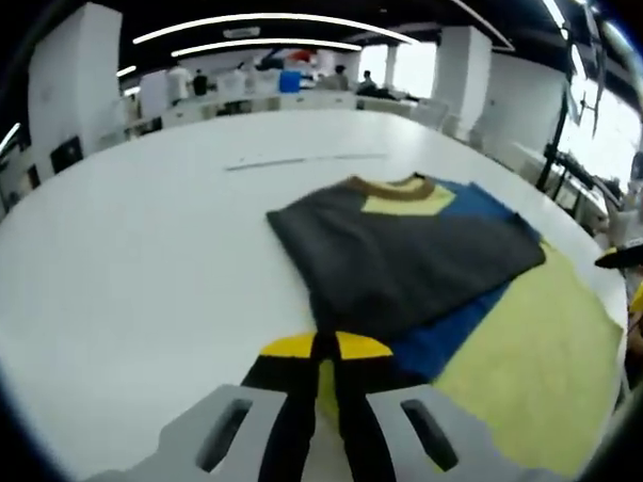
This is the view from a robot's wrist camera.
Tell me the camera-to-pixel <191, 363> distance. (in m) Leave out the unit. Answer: 0.103
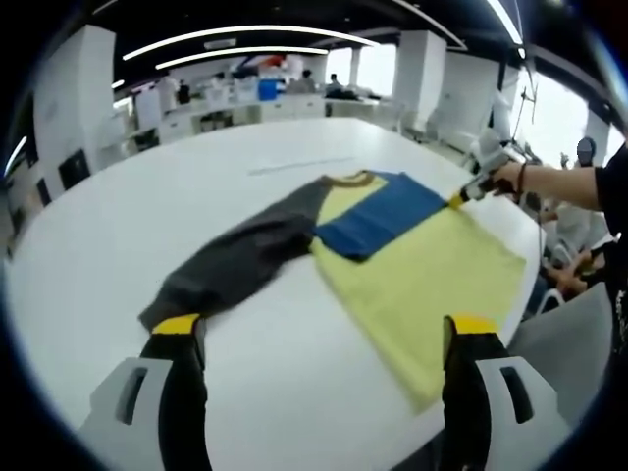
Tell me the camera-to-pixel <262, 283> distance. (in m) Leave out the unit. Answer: 0.239
